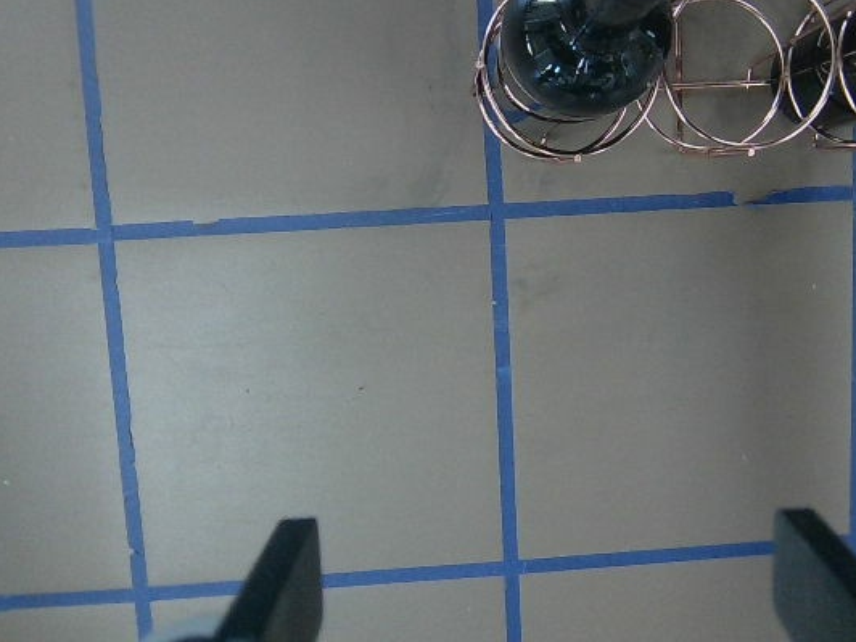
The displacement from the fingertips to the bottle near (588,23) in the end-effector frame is two centimetres to the right, thirteen centimetres up and thirteen centimetres forward.
